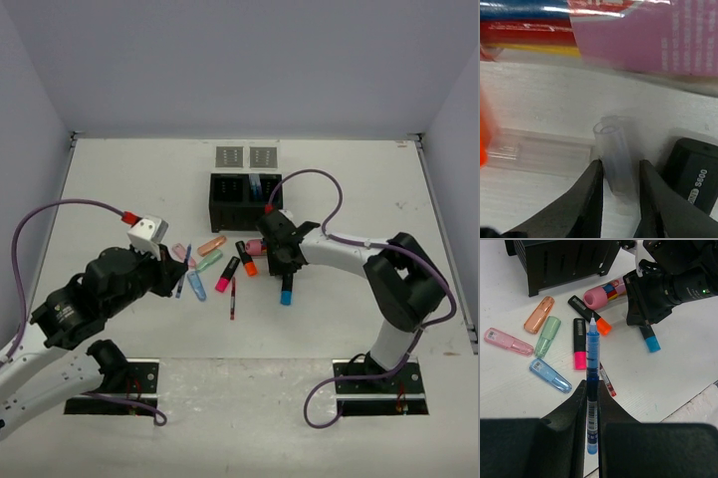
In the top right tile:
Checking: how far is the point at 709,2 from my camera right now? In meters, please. 0.077 m, roughly.
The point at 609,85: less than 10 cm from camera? no
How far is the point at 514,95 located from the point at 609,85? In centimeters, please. Somewhere around 3.7 cm.
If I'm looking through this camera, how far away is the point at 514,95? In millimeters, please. The depth is 140 mm.
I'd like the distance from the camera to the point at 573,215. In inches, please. It's 3.5 in away.
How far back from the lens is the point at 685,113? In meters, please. It's 0.137 m away.
